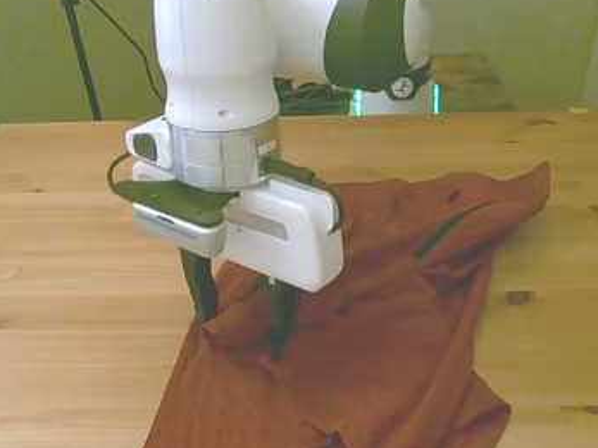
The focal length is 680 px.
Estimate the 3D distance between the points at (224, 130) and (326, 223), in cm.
9.9
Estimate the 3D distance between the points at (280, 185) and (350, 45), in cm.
11.5
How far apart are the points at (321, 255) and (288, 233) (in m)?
0.029
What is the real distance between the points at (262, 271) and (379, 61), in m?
0.190
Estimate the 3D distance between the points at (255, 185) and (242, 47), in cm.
10.8
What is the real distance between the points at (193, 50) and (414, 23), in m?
0.167
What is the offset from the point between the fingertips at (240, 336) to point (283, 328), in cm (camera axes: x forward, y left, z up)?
-4.3, -4.0, 1.8
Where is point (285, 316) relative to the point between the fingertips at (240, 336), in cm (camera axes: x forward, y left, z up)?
-5.0, -4.2, 3.0
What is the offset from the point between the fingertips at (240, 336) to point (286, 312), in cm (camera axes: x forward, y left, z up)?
-5.0, -4.3, 3.3
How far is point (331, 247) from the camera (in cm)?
50.9
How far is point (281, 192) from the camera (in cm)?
50.2
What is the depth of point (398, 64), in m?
0.512
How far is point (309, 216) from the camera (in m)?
0.488
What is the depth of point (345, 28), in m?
0.497
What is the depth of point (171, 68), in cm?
47.5
